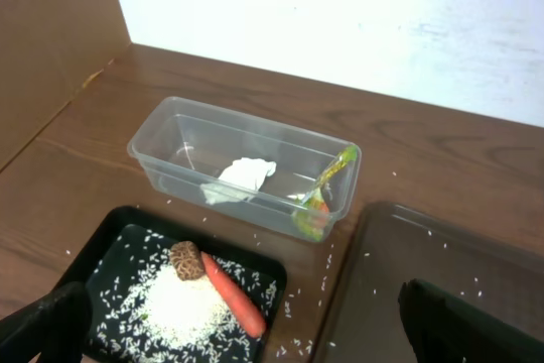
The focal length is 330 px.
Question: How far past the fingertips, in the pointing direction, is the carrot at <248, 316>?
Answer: Approximately 0.212 m.

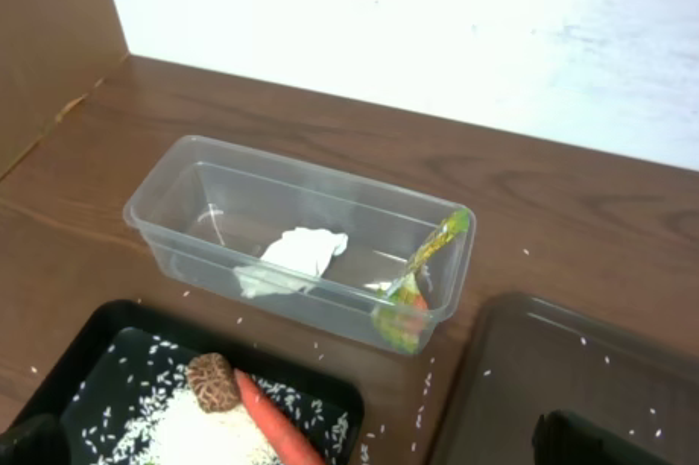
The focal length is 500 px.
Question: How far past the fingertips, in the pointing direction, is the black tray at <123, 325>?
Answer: Approximately 0.344 m.

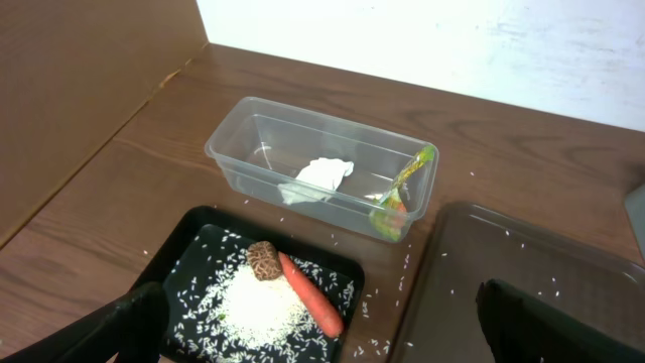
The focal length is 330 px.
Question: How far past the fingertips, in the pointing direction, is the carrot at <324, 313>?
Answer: Approximately 0.216 m.

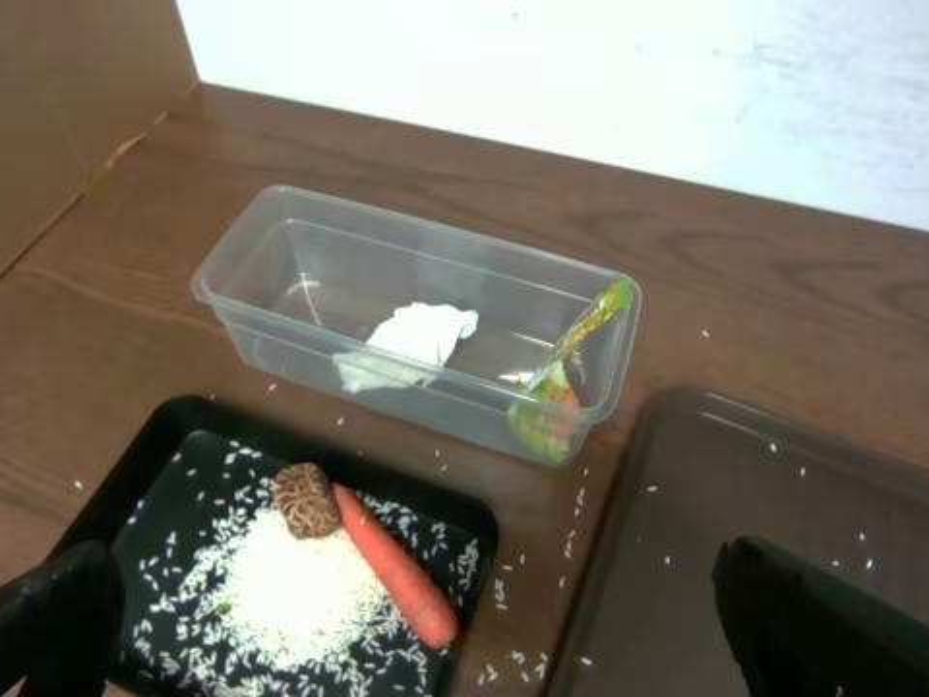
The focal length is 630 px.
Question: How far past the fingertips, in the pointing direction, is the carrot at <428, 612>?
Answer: Approximately 0.209 m.

